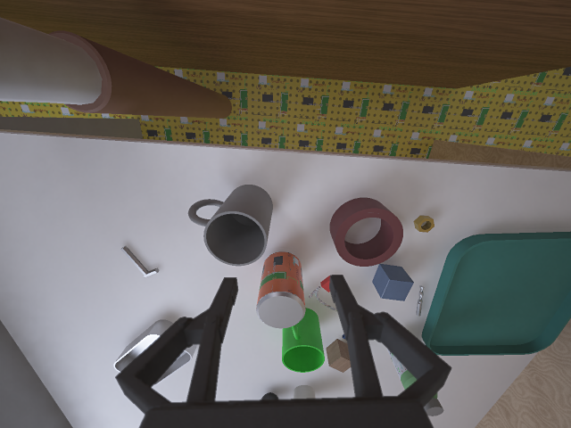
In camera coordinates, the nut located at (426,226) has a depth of 15 in.
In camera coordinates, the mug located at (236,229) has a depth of 14 in.
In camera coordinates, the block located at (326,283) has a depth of 16 in.
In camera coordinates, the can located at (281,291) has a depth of 12 in.
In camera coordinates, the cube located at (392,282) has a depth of 15 in.
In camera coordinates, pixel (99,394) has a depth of 24 in.
